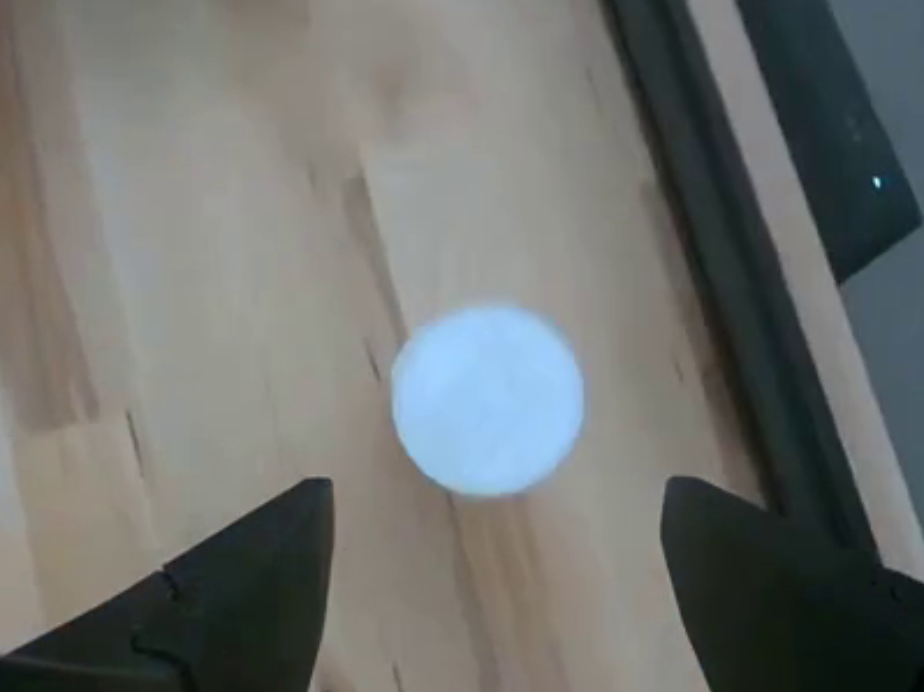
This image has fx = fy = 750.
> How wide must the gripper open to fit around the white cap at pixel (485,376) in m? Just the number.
0.044
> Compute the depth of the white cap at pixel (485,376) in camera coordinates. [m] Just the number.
0.176
